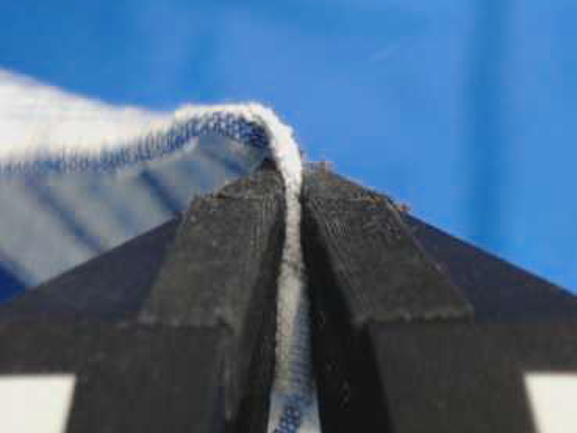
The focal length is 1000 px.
* **point column 358, row 241 camera distance:** 4 inches
* **point column 504, row 33 distance from viewpoint:** 13 inches
* **point column 551, row 47 z-depth:** 13 inches
* **point column 562, row 108 camera range:** 13 inches
* **point column 487, row 219 depth:** 13 inches
* **point column 358, row 241 / point column 255, row 97 distance:** 8 inches
* **depth to point column 33, row 53:** 12 inches
